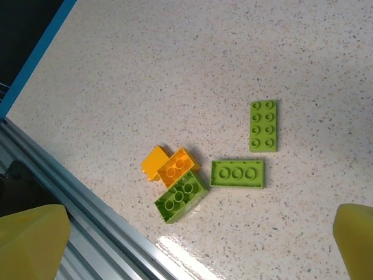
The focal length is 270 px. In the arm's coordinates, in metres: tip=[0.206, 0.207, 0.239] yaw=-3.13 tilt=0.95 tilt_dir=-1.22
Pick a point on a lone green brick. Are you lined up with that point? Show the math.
Lone green brick: at (263, 125)
Where the gripper would land if lowered straight down: (292, 229)
Offset right in the picture ≈ -0.016 m
Offset up in the picture ≈ 0.116 m
Picture right, in the arm's axes = (cos(yaw), sin(yaw)) = (cos(-3.13), sin(-3.13)) = (-1.000, -0.012)
Picture up, in the arm's axes = (-sin(yaw), cos(yaw)) = (0.012, -1.000)
Move = offset right × picture right + offset up × picture up = -0.016 × (-1.000, -0.012) + 0.116 × (0.012, -1.000) = (0.017, -0.116) m
New position = tip + move = (0.206, 0.207) + (0.017, -0.116) = (0.223, 0.091) m
Distance to move = √(0.017² + (-0.116)²) = 0.117 m
Lined up (within 0.02 m)? 0.117 ≥ 0.02, so no
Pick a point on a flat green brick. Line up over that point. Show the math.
Flat green brick: at (237, 173)
Where the gripper would land if lowered straight down: (292, 229)
Offset right in the picture ≈ -0.054 m
Offset up in the picture ≈ 0.064 m
Picture right, in the arm's axes = (cos(yaw), sin(yaw)) = (cos(-3.13), sin(-3.13)) = (-1.000, -0.012)
Picture up, in the arm's axes = (-sin(yaw), cos(yaw)) = (0.012, -1.000)
Move = offset right × picture right + offset up × picture up = -0.054 × (-1.000, -0.012) + 0.064 × (0.012, -1.000) = (0.055, -0.063) m
New position = tip + move = (0.206, 0.207) + (0.055, -0.063) = (0.261, 0.144) m
Distance to move = √(0.055² + (-0.063)²) = 0.084 m
Lined up before the move (within 0.02 m)? 0.084 ≥ 0.02, so no
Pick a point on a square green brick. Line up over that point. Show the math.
Square green brick: at (180, 196)
Where the gripper would land if lowered straight down: (292, 229)
Offset right in the picture ≈ -0.129 m
Offset up in the picture ≈ 0.041 m
Picture right, in the arm's axes = (cos(yaw), sin(yaw)) = (cos(-3.13), sin(-3.13)) = (-1.000, -0.012)
Picture up, in the arm's axes = (-sin(yaw), cos(yaw)) = (0.012, -1.000)
Move = offset right × picture right + offset up × picture up = -0.129 × (-1.000, -0.012) + 0.041 × (0.012, -1.000) = (0.129, -0.039) m
New position = tip + move = (0.206, 0.207) + (0.129, -0.039) = (0.335, 0.168) m
Distance to move = √(0.129² + (-0.039)²) = 0.135 m
Lined up before the move (within 0.02 m)? 0.135 ≥ 0.02, so no
